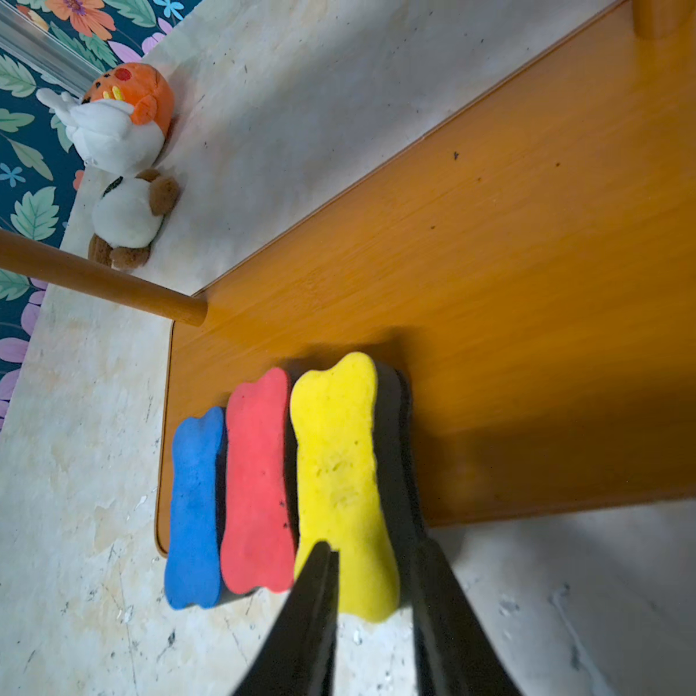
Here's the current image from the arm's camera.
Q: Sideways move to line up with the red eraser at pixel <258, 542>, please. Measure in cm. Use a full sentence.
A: The lateral move that lines the hand up with the red eraser at pixel <258, 542> is 3.6 cm left.
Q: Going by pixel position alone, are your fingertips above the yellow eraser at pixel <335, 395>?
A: No.
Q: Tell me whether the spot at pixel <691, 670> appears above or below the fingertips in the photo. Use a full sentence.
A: The spot at pixel <691, 670> appears below the fingertips in the photo.
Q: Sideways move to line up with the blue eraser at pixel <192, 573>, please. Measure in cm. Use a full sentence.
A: The lateral move that lines the hand up with the blue eraser at pixel <192, 573> is 6.6 cm left.
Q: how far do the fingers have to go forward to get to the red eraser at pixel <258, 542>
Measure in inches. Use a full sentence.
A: The approach-axis offset between the TCP and the red eraser at pixel <258, 542> is 1.0 in.
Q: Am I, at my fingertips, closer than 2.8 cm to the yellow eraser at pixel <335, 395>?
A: no
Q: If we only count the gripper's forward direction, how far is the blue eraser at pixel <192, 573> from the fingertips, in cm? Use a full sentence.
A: The blue eraser at pixel <192, 573> lies ahead of the gripper tips, along the gripper axis, by 3.2 cm.
